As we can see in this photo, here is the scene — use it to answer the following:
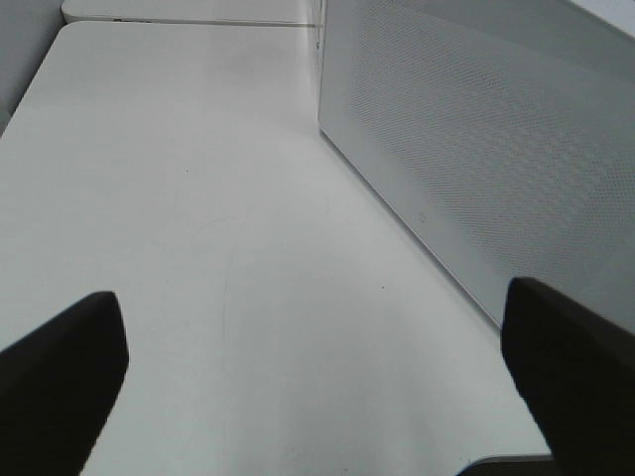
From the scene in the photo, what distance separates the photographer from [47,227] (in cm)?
44.4

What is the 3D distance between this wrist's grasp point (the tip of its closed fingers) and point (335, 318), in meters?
0.280

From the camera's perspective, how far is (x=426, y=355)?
0.379m

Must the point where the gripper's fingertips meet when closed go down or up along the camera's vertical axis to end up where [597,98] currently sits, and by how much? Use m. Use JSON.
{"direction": "up", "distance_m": 0.091}

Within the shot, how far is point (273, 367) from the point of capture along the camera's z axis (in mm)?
367

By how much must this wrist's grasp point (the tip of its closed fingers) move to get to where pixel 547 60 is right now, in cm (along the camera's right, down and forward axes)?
(12.6, -11.6, 14.8)

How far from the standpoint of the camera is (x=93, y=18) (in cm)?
68.7

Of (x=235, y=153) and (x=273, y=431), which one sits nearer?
(x=273, y=431)

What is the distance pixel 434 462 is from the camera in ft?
1.082

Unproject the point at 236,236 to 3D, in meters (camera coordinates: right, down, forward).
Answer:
(-0.072, 0.019, 0.446)

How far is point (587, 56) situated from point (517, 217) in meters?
0.116

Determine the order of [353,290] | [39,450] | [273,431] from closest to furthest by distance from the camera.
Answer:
[39,450]
[273,431]
[353,290]

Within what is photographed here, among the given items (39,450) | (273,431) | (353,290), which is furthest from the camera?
(353,290)

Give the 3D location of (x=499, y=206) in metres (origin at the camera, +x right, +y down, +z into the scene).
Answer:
(0.127, -0.007, 0.340)

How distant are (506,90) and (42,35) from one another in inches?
23.68

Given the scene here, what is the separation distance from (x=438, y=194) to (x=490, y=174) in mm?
66

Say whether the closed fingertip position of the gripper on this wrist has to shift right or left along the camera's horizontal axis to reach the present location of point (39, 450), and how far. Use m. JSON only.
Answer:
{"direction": "left", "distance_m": 0.048}

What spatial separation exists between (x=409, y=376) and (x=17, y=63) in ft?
1.830

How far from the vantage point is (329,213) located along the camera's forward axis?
0.471m

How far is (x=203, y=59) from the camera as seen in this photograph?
634 mm

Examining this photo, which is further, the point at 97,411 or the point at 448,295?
the point at 448,295

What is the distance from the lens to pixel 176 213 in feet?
1.515

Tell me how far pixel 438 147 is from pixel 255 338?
8.04 inches

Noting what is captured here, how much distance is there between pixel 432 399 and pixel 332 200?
0.205 meters

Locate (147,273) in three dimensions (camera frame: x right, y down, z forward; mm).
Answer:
(-143, 48, 416)

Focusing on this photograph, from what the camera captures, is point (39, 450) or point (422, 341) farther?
point (422, 341)

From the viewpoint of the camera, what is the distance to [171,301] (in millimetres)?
399
